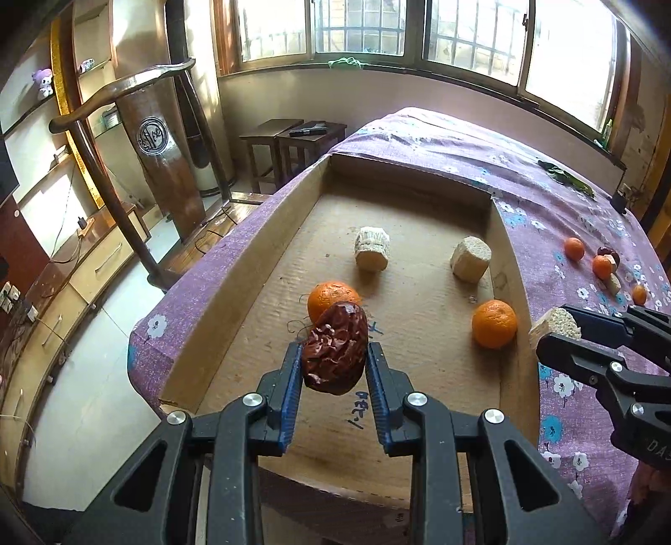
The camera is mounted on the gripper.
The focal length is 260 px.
Write the position of the wrinkled red date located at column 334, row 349 relative to the camera as x, y, z, in centimetres, using the axes x forward, y left, z up.
(10.7, 0.0, -2.8)
